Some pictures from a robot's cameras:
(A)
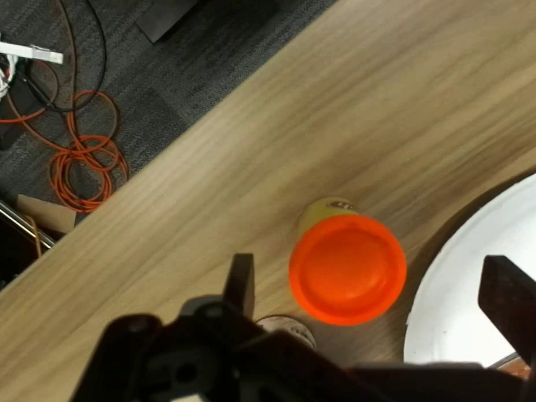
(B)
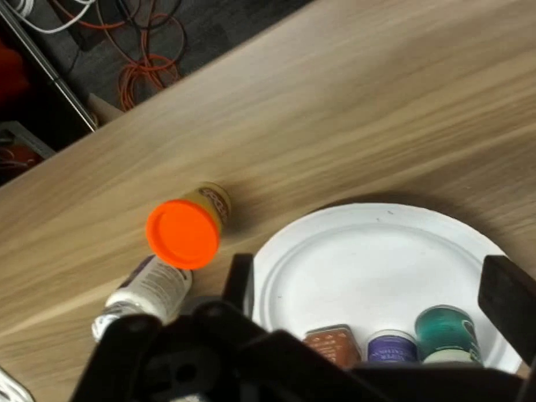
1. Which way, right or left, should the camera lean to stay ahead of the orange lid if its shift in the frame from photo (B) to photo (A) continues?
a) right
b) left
a
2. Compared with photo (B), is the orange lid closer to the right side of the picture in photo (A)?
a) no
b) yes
b
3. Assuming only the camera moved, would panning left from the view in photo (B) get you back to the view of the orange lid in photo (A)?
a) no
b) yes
b
